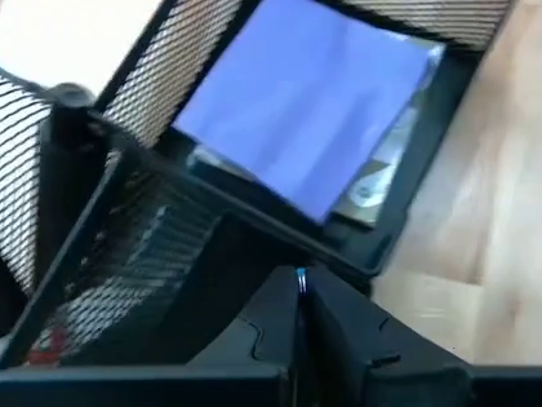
Q: Estimate how far from the lens pixel (538, 203) is. I need it in millimeters.
A: 149
Q: Measure pixel (231, 343) to pixel (382, 322), straight line. I need it in millimeters.
A: 27
Q: Determine whether pixel (507, 199) is located at a distance greater than 96 millimetres from the camera. Return a boolean.
A: true
Q: Which one is more in the foreground, pixel (382, 322) or pixel (332, 40)?
A: pixel (382, 322)
